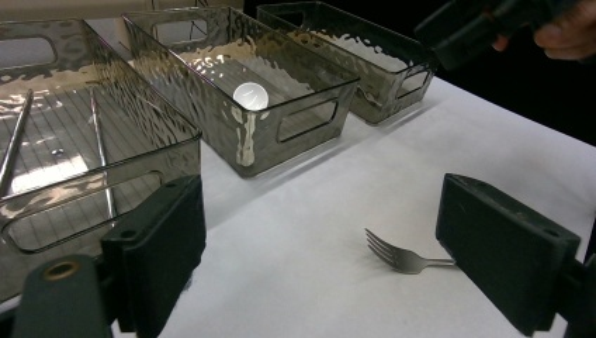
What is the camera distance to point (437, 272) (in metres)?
0.253

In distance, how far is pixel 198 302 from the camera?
20.4cm

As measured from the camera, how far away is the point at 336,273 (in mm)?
237

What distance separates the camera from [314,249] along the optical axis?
0.250 meters

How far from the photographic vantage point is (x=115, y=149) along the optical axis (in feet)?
0.968

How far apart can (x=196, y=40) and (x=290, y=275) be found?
374 mm

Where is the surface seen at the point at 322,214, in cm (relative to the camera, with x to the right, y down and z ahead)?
(2.2, 4.1, 27.9)

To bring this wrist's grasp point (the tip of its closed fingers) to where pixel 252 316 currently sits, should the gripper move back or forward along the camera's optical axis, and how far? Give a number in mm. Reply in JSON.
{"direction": "forward", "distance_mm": 90}

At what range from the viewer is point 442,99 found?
20.15 inches

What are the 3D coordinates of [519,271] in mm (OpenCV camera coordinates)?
(51, 23, 70)

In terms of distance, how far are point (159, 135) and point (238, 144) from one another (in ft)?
0.246

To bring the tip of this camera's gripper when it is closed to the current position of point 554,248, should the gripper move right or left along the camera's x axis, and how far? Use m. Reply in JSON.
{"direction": "right", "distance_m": 0.042}

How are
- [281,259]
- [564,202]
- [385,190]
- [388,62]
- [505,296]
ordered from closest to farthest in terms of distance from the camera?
[505,296], [281,259], [385,190], [564,202], [388,62]

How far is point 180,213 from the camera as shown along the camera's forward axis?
0.259 feet

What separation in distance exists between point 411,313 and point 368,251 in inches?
2.20

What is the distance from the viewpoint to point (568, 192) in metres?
0.372

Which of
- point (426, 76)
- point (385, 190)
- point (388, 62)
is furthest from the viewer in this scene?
point (388, 62)

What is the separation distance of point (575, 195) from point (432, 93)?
246 mm

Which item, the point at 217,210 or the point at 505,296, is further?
the point at 217,210

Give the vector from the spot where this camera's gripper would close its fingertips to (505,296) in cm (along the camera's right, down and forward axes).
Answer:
(4.1, 2.4, -4.0)

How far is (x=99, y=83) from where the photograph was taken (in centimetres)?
37.2

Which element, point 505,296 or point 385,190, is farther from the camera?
point 385,190

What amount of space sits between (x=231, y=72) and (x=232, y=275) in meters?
0.325

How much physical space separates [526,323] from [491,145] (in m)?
0.425

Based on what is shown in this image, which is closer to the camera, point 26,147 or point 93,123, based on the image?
point 26,147

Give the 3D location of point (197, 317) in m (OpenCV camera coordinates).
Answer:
(-0.065, 0.096, 0.196)

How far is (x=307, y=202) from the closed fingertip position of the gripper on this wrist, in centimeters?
17.6
